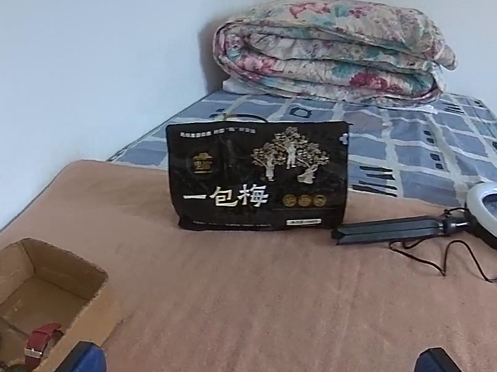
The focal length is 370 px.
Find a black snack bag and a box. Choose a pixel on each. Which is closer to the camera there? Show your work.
Black snack bag: at (238, 175), depth: about 48.2 cm
Box: at (33, 284), depth: about 41.1 cm
Comparison: 41.1 < 48.2
Closer to the camera: box
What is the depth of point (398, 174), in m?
0.683
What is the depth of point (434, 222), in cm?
48.5
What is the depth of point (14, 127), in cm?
52.1
